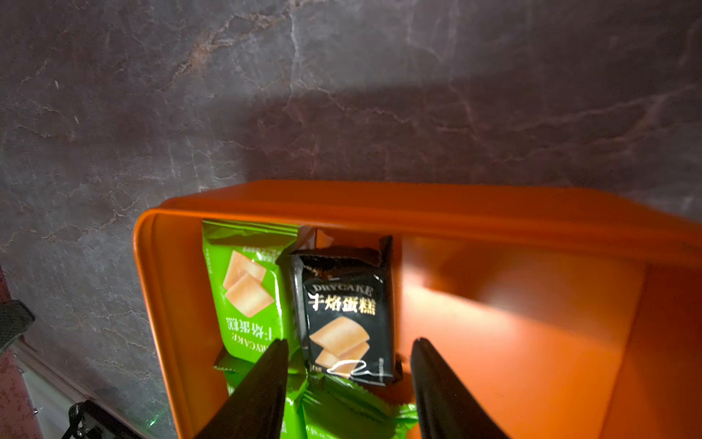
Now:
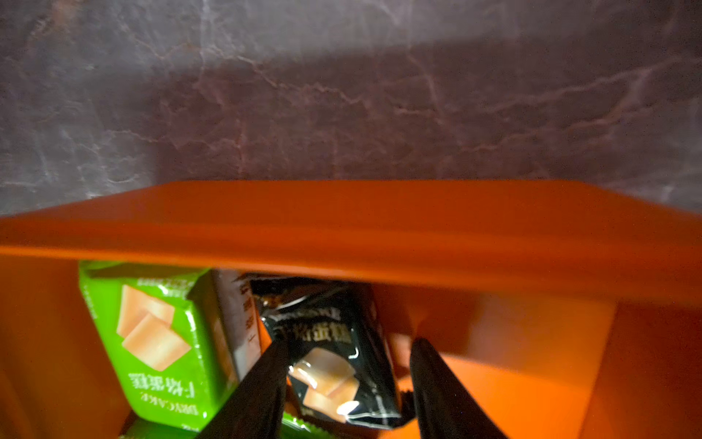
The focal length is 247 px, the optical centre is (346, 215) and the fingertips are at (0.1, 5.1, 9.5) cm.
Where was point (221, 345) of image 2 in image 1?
[293, 302]
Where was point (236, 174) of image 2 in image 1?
[308, 175]
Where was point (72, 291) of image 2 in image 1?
[198, 252]
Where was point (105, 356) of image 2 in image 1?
[212, 303]
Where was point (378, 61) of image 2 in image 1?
[425, 90]
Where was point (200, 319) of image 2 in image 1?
[282, 280]
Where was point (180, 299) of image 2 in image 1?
[271, 263]
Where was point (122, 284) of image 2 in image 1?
[232, 250]
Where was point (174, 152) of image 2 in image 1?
[264, 157]
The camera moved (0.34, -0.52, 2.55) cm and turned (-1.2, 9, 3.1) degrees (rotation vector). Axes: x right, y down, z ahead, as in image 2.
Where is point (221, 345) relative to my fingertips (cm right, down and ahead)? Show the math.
In image 1: (293, 302)
Lens distortion: small
Corrected for the turn = (293, 302) rotated by (1.2, -9, -3.1) degrees = (256, 304)
Parallax in y = 304 − 345 = -41 px
Pixels from centre = 304 − 215 = 89 px
Depth = (focal length × move down − pixels from centre × move ahead) ÷ parallax = (247 × (-0.52) − 89 × 2.55) ÷ (-41) = (-128.44 − 226.95) ÷ (-41) = -355.39 ÷ (-41) = 8.7 cm
Right of the camera ≈ -4.4 cm
Down from the camera ≈ 4.3 cm
From the fingertips = (right, down, depth) − fingertips = (-4.4, 4.3, 8.7) − (0.1, 5.1, 9.5) = (-4.5, -0.8, -0.8) cm
Between the fingers? maybe
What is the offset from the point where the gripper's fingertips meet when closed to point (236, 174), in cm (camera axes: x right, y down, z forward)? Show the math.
In image 1: (308, 175)
Lens distortion: small
Corrected for the turn = (308, 175) rotated by (1.2, -9, -3.1) degrees = (264, 171)
Parallax in x = 264 − 236 = 28 px
Pixels from centre = 264 − 346 = -82 px
Depth = (focal length × move right − pixels from centre × move ahead) ÷ parallax = (247 × 0.34 − (-82) × 2.55) ÷ 28 = (83.98 − (-209.1)) ÷ 28 = 293.08 ÷ 28 = 10.5 cm
Right of the camera = (x − centre x) × depth ÷ focal length = (236 − 346) × 10.5 ÷ 247 = -4.7 cm
Down from the camera = (y − centre y) × depth ÷ focal length = (174 − 215) × 10.5 ÷ 247 = -1.7 cm
From the fingertips = (right, down, depth) − fingertips = (-4.7, -1.7, 10.5) − (0.1, 5.1, 9.5) = (-4.8, -6.8, 1.0) cm
Between the fingers? no
